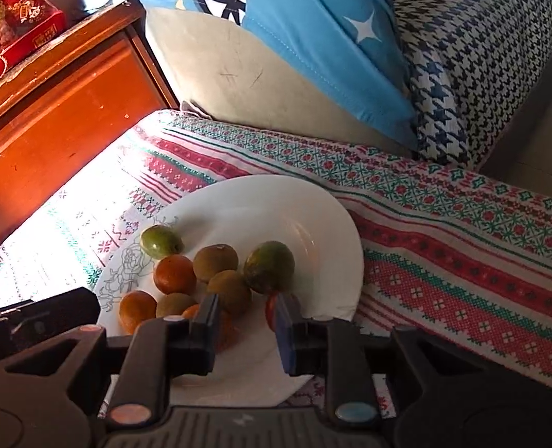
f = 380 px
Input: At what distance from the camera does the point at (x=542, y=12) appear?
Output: approximately 49.9 centimeters
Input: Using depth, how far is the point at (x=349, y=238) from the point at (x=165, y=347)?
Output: approximately 16.4 centimeters
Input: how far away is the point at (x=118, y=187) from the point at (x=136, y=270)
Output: approximately 14.8 centimeters
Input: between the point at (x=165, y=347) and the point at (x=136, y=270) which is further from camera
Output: the point at (x=136, y=270)
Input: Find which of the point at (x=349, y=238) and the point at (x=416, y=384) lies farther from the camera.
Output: the point at (x=349, y=238)
